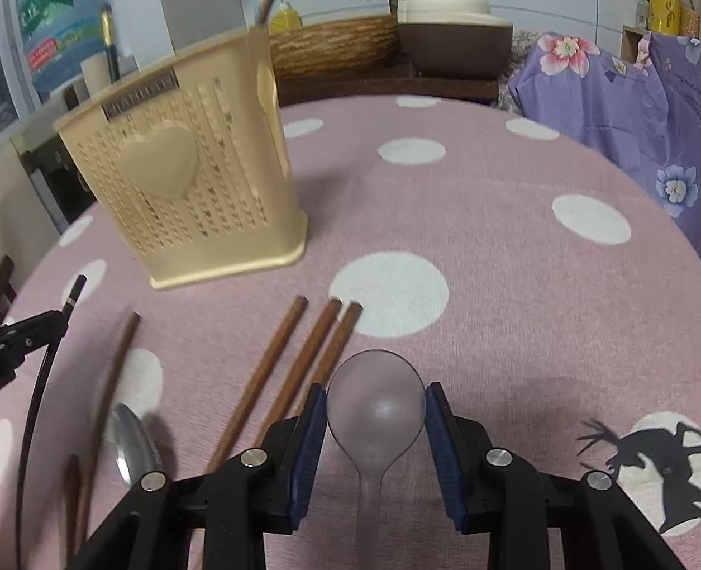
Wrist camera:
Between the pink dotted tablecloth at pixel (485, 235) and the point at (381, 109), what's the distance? That's roughly 32.3 cm.
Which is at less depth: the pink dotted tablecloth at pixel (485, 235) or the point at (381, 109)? The closer one is the pink dotted tablecloth at pixel (485, 235).
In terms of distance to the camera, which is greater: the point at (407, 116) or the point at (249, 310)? The point at (407, 116) is deeper.
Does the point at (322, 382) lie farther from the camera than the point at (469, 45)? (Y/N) N
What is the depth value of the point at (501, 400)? I'd say 14.3 cm.
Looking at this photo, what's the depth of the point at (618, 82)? About 43.7 cm from the camera.
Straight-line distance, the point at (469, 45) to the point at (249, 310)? ~61.6 cm
